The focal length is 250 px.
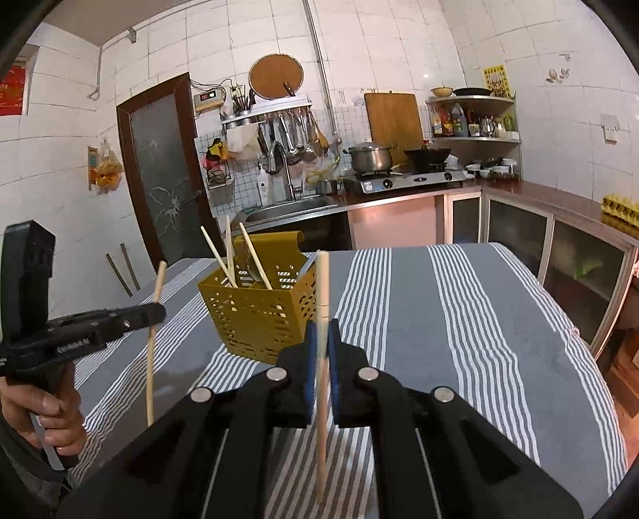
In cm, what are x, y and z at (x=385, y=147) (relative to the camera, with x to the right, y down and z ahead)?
(36.5, -64.2, 123.7)

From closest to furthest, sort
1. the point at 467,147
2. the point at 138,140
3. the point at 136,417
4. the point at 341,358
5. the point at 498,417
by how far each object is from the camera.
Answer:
1. the point at 341,358
2. the point at 498,417
3. the point at 136,417
4. the point at 138,140
5. the point at 467,147

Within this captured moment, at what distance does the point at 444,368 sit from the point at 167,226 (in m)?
1.880

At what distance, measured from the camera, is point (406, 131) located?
5.136ft

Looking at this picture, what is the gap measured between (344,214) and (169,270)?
823mm

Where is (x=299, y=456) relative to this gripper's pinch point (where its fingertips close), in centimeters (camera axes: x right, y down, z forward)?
(-2.1, 15.9, 6.0)

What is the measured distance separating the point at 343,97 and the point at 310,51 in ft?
1.440

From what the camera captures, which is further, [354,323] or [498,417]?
[354,323]

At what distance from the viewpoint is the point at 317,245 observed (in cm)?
132.6

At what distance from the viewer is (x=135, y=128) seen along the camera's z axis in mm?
1219

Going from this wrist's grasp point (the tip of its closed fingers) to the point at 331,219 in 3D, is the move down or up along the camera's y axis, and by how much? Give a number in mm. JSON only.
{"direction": "up", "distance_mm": 257}

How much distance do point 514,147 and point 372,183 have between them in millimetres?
1309

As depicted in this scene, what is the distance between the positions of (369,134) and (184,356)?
67.69 inches

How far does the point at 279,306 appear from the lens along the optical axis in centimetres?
26.2

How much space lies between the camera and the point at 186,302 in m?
0.516

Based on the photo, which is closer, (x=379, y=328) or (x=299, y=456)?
(x=299, y=456)

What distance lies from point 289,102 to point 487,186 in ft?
4.473

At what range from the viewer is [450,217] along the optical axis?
1.279m

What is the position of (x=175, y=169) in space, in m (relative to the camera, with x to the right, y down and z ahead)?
(-1.012, -0.651, 1.425)

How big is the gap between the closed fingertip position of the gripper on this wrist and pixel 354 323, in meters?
0.252

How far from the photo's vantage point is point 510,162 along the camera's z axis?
129.9 centimetres

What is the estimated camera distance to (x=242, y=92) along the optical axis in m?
1.279

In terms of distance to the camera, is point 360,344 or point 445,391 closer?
point 445,391

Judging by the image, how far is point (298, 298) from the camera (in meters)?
0.264

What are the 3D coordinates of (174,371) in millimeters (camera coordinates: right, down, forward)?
(-234, 176, 318)

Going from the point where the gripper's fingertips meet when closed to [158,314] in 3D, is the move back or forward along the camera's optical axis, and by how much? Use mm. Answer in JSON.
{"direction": "forward", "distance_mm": 39}

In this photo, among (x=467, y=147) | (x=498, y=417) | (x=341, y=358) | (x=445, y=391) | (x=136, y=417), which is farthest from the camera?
(x=467, y=147)
